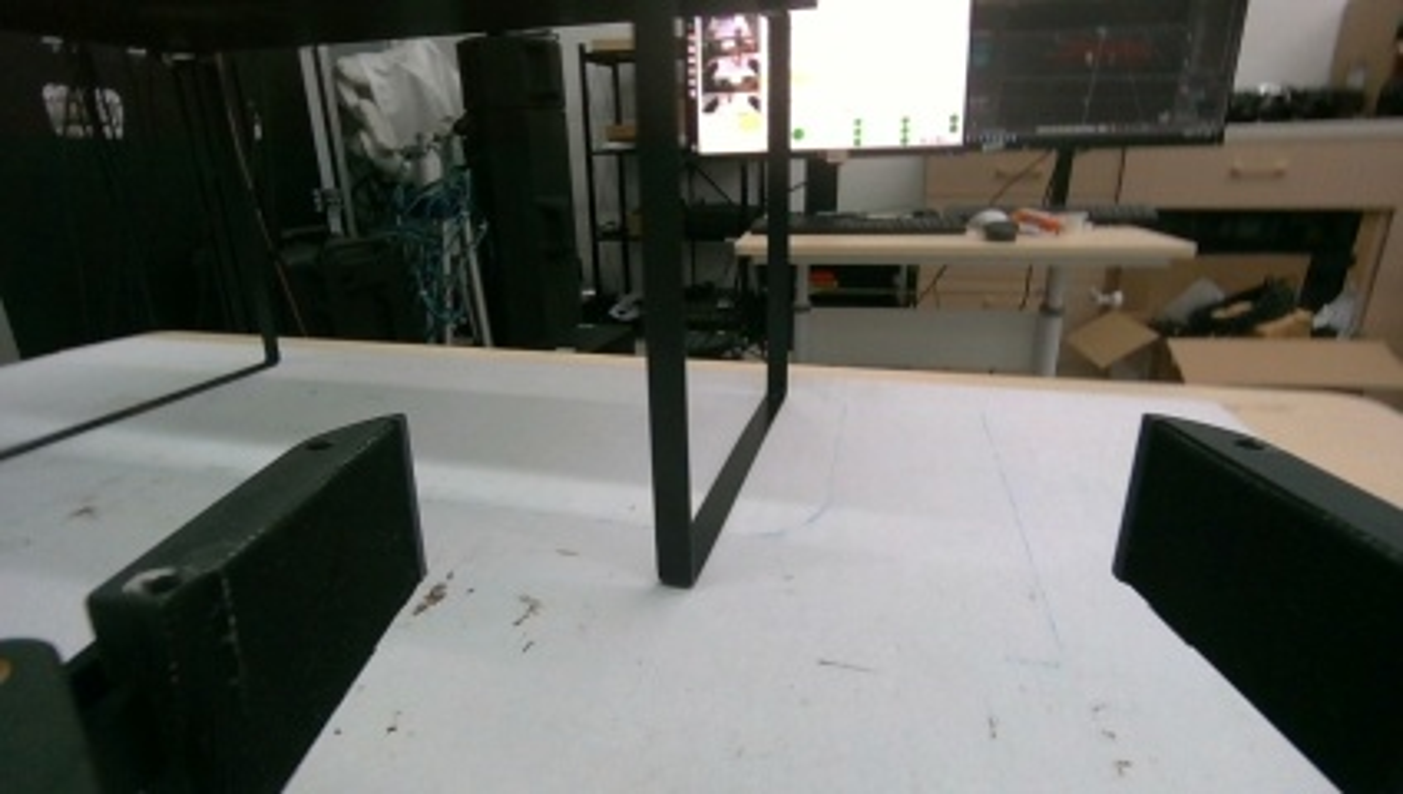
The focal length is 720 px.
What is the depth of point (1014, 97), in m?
1.499
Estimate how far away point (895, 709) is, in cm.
18.3
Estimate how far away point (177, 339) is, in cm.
58.6
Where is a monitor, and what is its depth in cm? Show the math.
Pixel: (1096, 74)
Endpoints: (971, 74), (1232, 74)
Span in pixels = 1232 - 971 = 261 px
Real span ≈ 50.5 cm
Distance = focal length * real span / span in pixels = 720 * 50.5 / 261 = 139.3 cm
